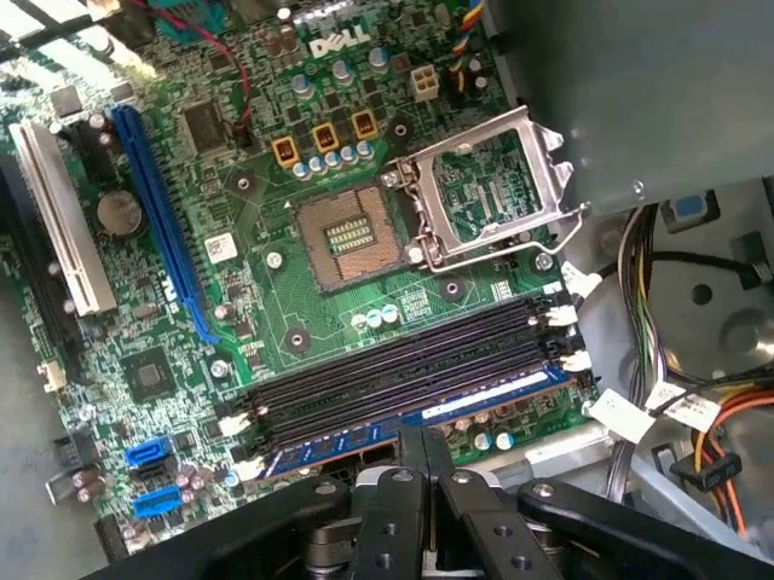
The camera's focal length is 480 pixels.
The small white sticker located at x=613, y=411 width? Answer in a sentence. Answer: A gripper closing on the small white sticker located at x=613, y=411 needs an opening of about 1.3 centimeters.
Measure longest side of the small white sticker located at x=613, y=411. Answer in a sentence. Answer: In real life, the small white sticker located at x=613, y=411 is about 2.4 centimeters long.
